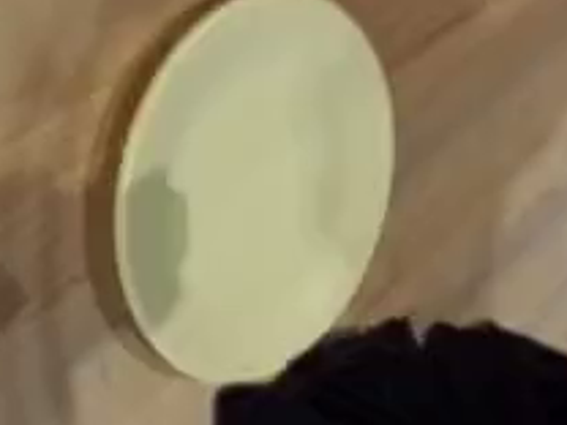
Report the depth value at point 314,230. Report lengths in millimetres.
316
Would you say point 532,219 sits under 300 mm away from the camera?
no
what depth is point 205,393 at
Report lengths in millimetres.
294
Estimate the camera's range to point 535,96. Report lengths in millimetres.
410
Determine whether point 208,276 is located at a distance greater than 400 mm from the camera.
no
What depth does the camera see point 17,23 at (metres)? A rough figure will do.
0.22
